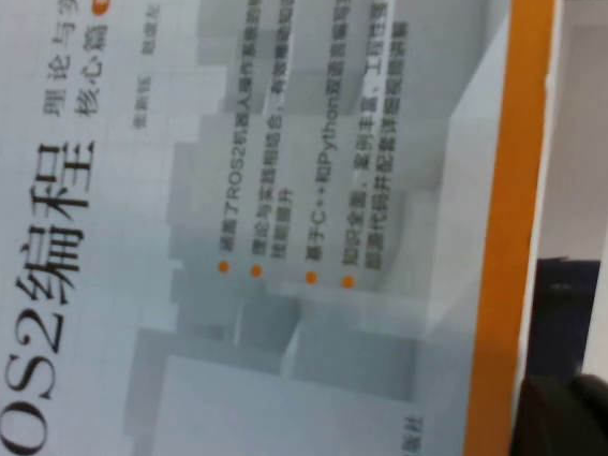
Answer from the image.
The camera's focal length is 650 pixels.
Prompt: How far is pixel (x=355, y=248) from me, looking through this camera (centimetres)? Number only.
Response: 12.2

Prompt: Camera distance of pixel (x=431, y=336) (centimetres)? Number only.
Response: 11.7

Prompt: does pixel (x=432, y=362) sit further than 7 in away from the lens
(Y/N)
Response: N.

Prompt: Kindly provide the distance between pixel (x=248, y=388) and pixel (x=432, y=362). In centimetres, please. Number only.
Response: 3.8

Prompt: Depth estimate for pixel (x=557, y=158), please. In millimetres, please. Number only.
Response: 203

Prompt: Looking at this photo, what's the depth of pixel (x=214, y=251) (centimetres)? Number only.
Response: 13.3

